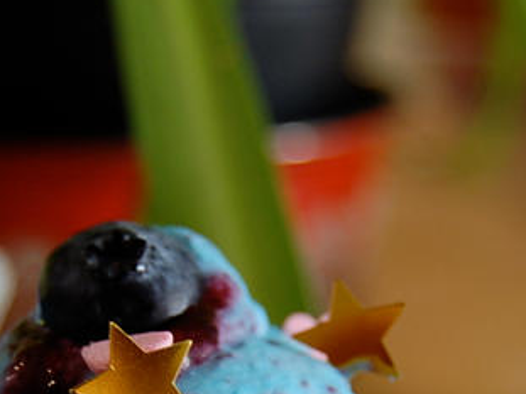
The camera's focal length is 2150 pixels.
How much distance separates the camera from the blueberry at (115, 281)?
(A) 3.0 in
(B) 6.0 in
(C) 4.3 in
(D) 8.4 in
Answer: D
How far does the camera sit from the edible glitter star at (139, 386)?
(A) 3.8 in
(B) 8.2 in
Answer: B
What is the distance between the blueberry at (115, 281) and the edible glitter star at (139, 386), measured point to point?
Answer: 0.5 in
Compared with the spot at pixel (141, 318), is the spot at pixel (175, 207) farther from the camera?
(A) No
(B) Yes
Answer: B
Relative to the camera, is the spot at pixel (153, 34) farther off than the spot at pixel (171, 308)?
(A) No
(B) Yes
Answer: B
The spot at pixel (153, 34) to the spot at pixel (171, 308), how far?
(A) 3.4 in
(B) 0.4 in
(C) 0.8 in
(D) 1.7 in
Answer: A
